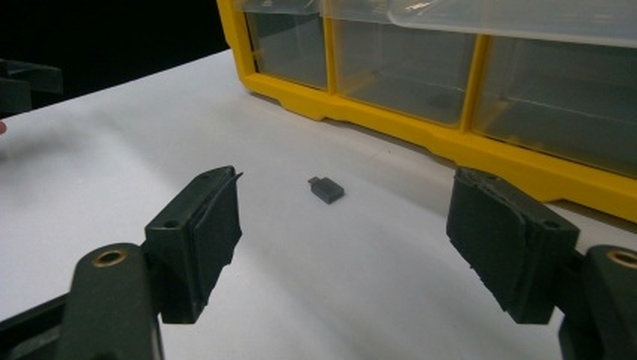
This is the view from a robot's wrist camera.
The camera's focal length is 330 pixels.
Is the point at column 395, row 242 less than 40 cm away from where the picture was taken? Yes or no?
yes
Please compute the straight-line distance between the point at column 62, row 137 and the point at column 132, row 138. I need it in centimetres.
8.2 cm
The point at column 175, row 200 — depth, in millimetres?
80 mm
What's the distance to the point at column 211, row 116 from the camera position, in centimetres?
34.0 cm
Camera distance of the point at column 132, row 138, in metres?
0.315 m
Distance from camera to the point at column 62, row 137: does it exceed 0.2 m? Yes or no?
yes
